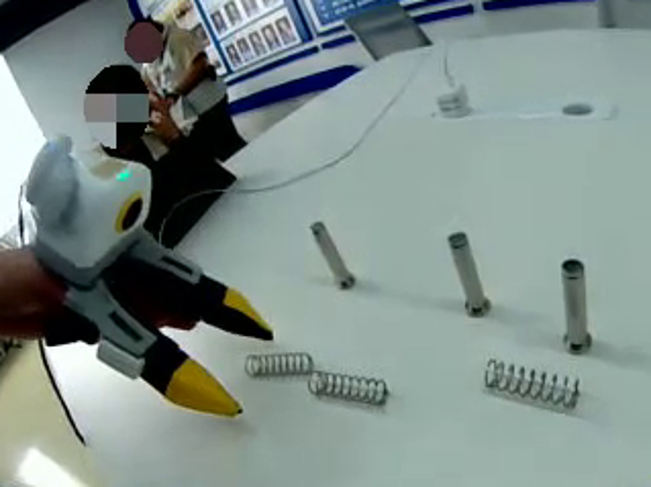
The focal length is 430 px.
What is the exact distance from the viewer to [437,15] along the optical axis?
2.152 metres

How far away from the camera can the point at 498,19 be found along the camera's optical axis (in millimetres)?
1929

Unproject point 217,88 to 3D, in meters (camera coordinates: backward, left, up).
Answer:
(-2.502, 0.697, 0.964)

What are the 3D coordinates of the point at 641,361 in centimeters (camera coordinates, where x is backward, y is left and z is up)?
(-17.2, -16.2, -5.8)

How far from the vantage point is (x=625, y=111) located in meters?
0.396

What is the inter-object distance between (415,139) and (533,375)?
15.85 inches

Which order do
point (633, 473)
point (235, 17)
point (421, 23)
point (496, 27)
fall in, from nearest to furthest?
1. point (633, 473)
2. point (496, 27)
3. point (421, 23)
4. point (235, 17)

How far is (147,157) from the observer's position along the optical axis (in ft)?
3.851

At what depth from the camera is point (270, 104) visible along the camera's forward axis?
3614 mm

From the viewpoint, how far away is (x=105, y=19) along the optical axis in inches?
154.77

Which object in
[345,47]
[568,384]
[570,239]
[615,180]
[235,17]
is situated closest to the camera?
[568,384]

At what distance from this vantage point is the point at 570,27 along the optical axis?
1.695 meters

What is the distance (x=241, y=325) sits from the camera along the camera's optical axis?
0.978 feet

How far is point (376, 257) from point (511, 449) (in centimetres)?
20.6

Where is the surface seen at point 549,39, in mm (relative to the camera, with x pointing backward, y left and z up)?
(-789, -469, 478)

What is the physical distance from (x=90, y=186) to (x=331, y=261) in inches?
7.31

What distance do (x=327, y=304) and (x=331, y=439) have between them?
12.3cm

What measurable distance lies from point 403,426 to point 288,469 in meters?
0.073

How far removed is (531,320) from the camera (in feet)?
0.756

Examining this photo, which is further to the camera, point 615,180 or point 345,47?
point 345,47

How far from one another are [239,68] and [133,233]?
12.116 ft

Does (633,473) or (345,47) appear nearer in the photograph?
(633,473)

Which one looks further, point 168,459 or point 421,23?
point 421,23
